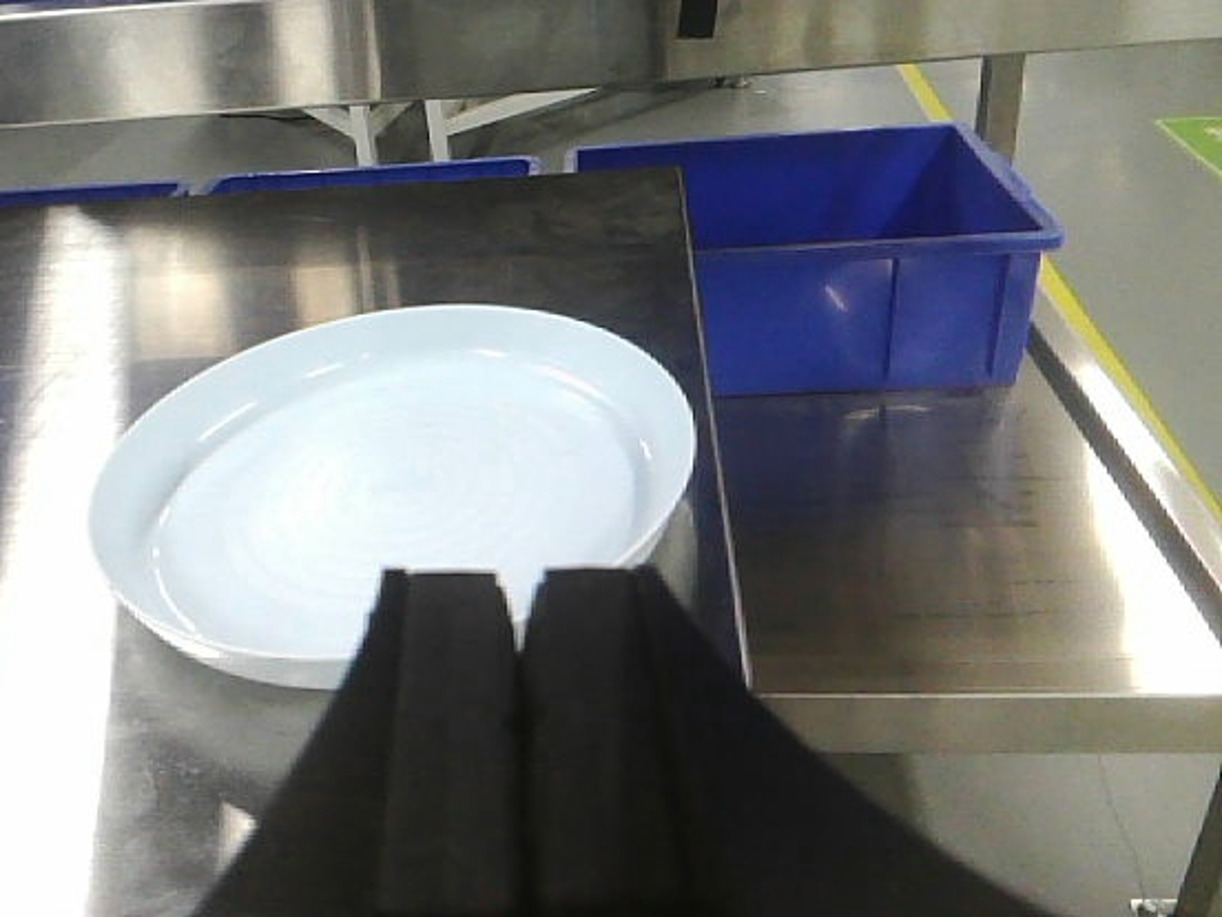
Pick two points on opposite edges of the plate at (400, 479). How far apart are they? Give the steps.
Physical size ≈ 17.7 cm
Endpoints: (109, 579), (677, 385)
Size in pixels = √((677 - 109)² + (579 - 385)²) = 600 px
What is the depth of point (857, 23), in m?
0.525
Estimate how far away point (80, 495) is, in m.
0.365
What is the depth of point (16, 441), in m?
0.399
